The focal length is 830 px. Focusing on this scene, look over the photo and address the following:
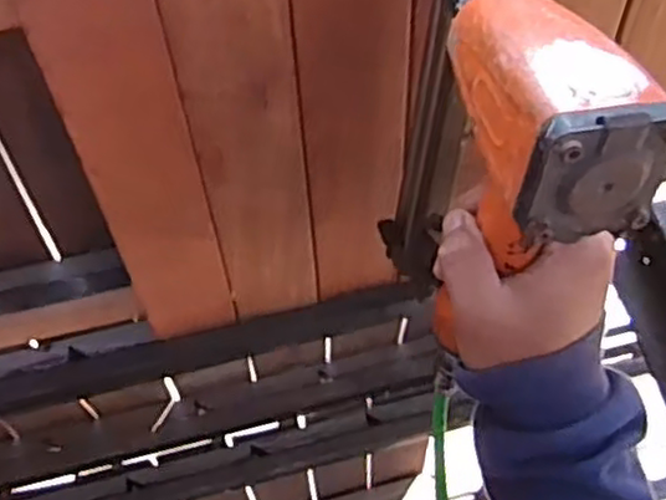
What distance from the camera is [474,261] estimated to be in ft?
1.253

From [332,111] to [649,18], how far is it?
0.653 feet

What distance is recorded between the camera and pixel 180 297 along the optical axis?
2.030 feet

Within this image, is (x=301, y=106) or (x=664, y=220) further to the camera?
(x=664, y=220)

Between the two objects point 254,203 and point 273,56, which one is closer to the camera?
point 273,56

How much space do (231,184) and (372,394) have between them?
0.411m

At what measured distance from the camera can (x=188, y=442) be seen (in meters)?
0.844

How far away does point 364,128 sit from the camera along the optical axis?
20.40 inches

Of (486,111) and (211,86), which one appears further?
(211,86)

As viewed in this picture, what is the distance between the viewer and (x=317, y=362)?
85.2cm

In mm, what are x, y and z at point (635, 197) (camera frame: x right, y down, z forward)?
(117, -20, 323)

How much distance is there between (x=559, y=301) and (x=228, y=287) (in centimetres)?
30.7

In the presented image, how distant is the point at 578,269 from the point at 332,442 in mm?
548

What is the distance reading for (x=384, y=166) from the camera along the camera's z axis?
0.549 meters

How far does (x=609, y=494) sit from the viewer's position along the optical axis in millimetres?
386

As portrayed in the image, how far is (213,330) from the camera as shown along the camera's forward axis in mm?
666

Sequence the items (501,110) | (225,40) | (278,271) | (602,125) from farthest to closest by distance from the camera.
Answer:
1. (278,271)
2. (225,40)
3. (501,110)
4. (602,125)

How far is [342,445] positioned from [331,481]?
0.901ft

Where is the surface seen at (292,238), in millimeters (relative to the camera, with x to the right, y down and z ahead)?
(-29, -8, 589)

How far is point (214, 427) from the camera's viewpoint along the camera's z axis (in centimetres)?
85.2

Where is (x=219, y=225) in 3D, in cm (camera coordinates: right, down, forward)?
(-7.7, -1.6, 56.0)

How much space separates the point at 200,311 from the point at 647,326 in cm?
35.1

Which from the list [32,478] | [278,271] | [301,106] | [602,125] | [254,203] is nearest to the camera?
[602,125]
